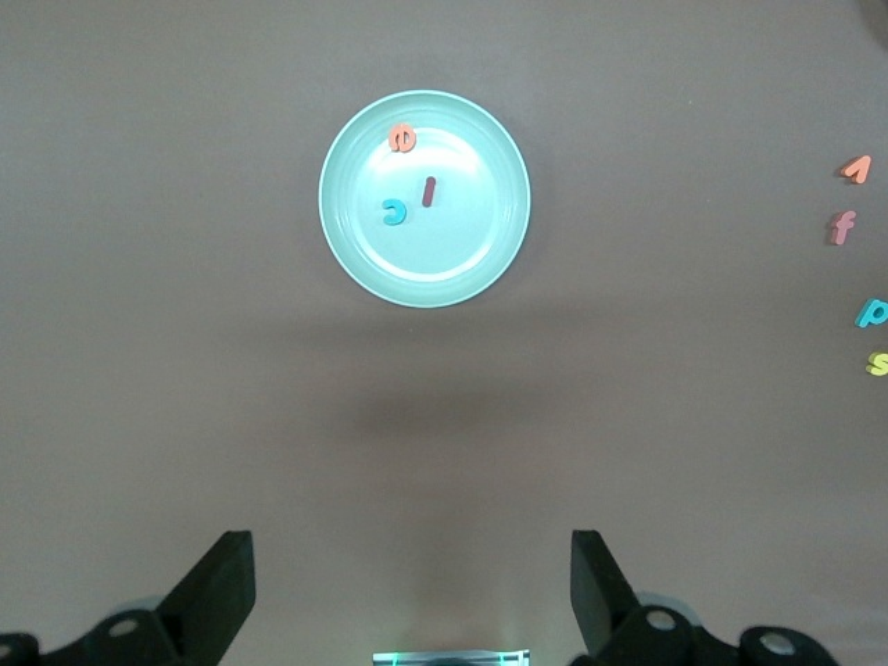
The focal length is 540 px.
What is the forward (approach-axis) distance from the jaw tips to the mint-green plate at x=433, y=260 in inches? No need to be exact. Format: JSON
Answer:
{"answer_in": 15}
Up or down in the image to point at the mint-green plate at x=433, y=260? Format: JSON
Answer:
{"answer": "up"}
